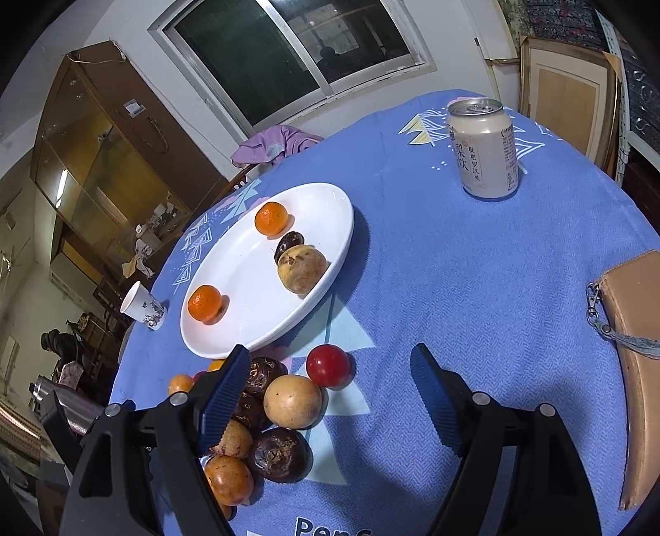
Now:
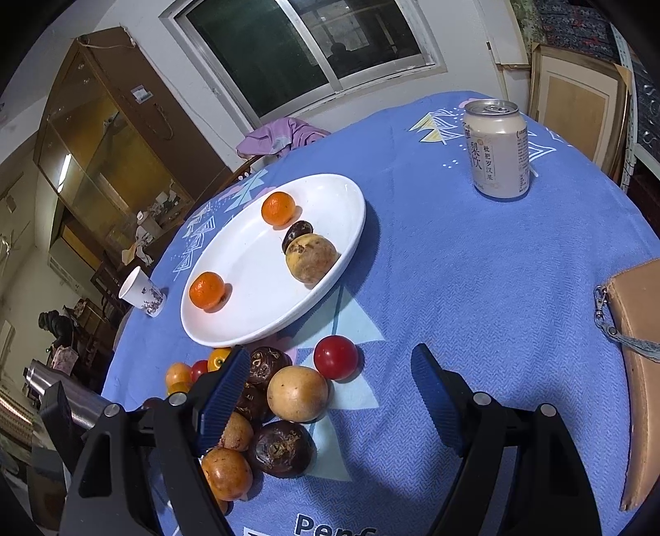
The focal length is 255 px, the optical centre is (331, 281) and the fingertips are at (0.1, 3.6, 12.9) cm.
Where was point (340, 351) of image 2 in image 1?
[331, 360]
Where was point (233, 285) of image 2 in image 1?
[230, 296]
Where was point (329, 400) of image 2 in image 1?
[323, 407]
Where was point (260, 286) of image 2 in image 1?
[255, 297]
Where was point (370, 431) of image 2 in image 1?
[362, 437]
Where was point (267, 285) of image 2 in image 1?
[263, 295]
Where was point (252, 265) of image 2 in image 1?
[247, 276]
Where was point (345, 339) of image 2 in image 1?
[336, 348]
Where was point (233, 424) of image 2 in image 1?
[232, 432]
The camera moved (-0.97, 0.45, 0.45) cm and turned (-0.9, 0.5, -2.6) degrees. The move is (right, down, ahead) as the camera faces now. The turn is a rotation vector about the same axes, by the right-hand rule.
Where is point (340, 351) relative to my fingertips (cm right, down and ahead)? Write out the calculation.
Same point in image 1: (331, 360)
Lens distortion: small
Corrected for the turn = (331, 360) rotated by (0.9, -0.5, 2.6) degrees = (325, 356)
Disparity in x = 325 - 340 = -15 px
Pixels from centre = 325 - 331 = -6 px
Depth = (focal length · move right - pixels from centre · move ahead) / disparity = (255 · (-0.97) - (-6) · 0.45) / (-15) = (-247.35 - (-2.7)) / (-15) = -244.65 / (-15) = 16.3 cm
Right of the camera = (x - centre x) · depth / focal length = (340 - 331) · 16.3 / 255 = 0.6 cm
Down from the camera = (y - centre y) · depth / focal length = (351 - 281) · 16.3 / 255 = 4.5 cm
Offset = (right, down, depth) - fingertips = (0.6, 4.5, 16.3) - (0.1, 3.6, 12.9) = (0.5, 0.9, 3.4) cm
Between the fingers? no
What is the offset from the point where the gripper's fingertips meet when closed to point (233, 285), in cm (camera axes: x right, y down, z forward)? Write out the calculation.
Same point in image 1: (230, 296)
Lens distortion: small
Corrected for the turn = (230, 296) rotated by (0.9, -0.5, 2.6) degrees = (227, 287)
Disparity in x = 227 - 233 = -6 px, too small to triangulate
Depth by eye ≈ 30.5 cm
Right of the camera ≈ -12.4 cm
Down from the camera ≈ 0.5 cm
Offset = (right, down, depth) - fingertips = (-12.4, 0.5, 30.5) - (0.1, 3.6, 12.9) = (-12.5, -3.1, 17.6) cm
Between the fingers? no
